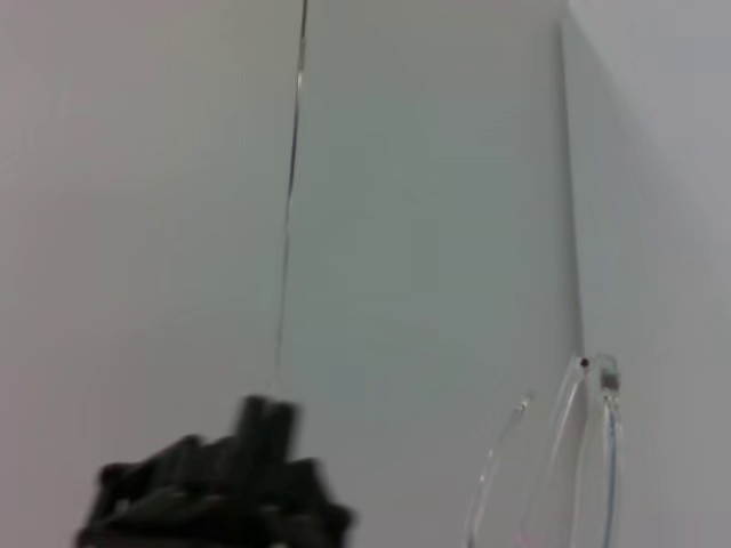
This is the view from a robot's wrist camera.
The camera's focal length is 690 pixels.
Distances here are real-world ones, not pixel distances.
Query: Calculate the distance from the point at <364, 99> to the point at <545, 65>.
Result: 25.2 cm
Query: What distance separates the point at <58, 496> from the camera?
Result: 65.3 cm
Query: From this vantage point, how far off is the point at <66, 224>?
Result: 70.9 cm
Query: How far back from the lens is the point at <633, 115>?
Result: 74.8 cm
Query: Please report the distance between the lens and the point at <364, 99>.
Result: 82.1 cm
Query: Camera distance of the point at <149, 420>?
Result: 68.7 cm
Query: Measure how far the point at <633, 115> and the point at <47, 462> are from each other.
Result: 68.7 cm
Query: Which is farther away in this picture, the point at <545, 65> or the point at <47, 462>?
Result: the point at <545, 65>
